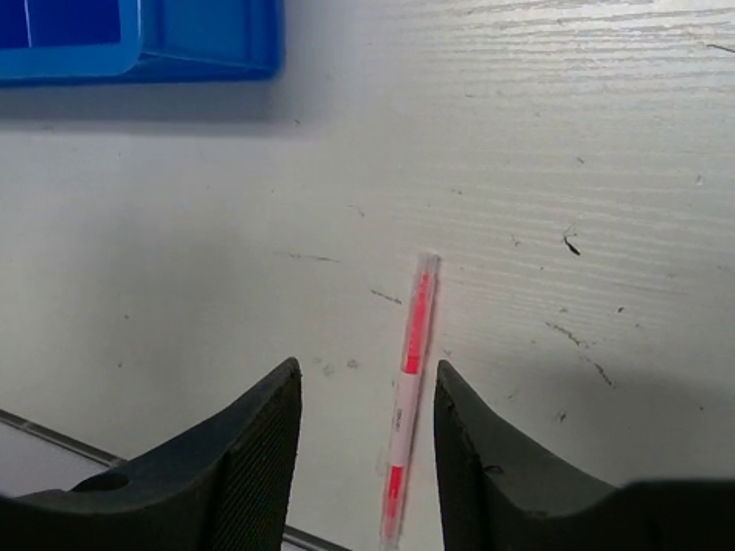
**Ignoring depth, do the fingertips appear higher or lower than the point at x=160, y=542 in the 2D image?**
higher

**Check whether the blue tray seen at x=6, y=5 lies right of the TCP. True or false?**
false

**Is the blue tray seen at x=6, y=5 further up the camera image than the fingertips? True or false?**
true

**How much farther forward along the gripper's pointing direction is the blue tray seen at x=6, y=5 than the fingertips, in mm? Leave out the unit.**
241

